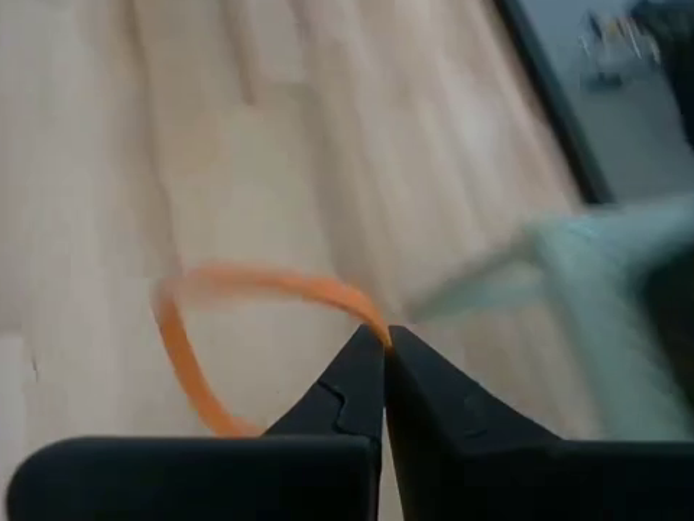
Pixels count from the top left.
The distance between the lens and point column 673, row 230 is 25.2 centimeters.
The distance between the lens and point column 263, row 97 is 39.0 centimeters.
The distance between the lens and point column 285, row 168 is 37.0 centimeters.
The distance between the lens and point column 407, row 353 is 8.7 centimeters.
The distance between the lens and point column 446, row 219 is 40.2 centimeters.
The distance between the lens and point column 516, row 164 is 45.4 centimeters.
